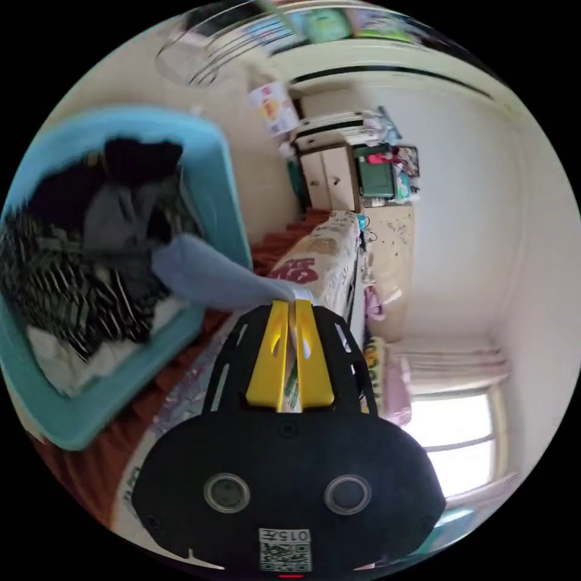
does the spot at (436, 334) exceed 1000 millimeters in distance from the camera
Yep.
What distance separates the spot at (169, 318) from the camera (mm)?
328 millimeters or so.
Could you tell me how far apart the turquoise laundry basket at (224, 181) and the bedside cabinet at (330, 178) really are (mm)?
I'd say 1263 millimeters.
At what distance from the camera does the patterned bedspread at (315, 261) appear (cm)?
About 48.5 centimeters.
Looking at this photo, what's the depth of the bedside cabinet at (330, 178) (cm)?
About 124.9 centimeters.
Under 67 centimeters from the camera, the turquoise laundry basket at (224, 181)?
Yep.
